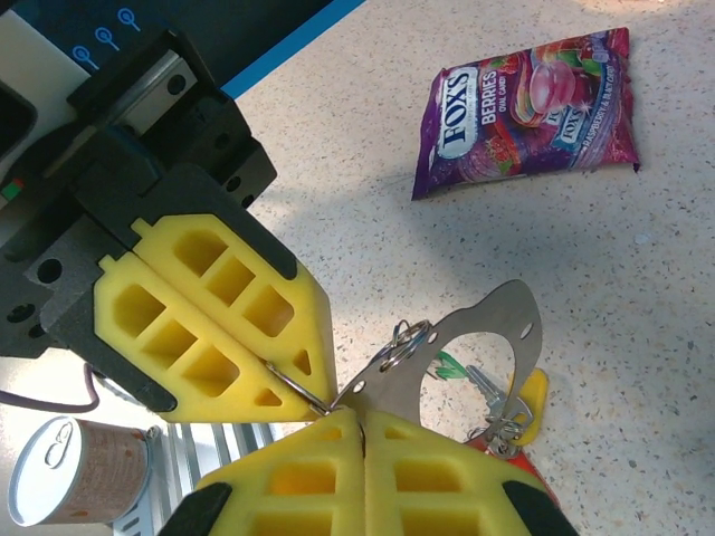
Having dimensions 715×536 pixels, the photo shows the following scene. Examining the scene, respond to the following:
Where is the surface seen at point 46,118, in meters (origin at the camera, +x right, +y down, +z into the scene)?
(-0.079, -0.039, 0.109)

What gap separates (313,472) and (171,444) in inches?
13.40

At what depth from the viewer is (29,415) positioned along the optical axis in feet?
1.518

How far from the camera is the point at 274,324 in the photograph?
4.42 inches

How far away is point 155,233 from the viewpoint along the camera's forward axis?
0.104m

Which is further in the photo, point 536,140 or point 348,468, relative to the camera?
point 536,140

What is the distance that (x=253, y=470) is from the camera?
67 millimetres

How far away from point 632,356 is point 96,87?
284 mm

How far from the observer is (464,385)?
0.285 m

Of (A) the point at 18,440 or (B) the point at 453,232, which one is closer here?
(B) the point at 453,232

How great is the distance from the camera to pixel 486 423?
0.268 metres

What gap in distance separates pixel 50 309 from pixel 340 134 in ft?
1.267

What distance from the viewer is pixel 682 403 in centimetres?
23.2

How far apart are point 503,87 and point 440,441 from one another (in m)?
0.334

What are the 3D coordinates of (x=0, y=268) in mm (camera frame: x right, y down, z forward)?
(-86, -1, 103)

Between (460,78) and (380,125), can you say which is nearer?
(460,78)

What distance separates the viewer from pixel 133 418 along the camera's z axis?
1.290 feet
